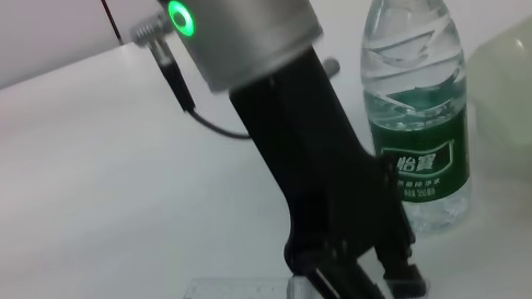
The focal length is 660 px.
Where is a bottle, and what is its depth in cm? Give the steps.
Location: (414, 67)
Edges: (366, 107), (465, 103)
Apparent span = √((465 − 366)² + (107 − 103)²) = 99 px
Actual span ≈ 5.6 cm
Depth = focal length × actual span / apparent span = 660 × 5.6 / 99 = 37.3 cm
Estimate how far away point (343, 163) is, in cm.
29.1
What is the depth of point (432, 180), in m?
0.400
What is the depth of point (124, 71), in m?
0.733
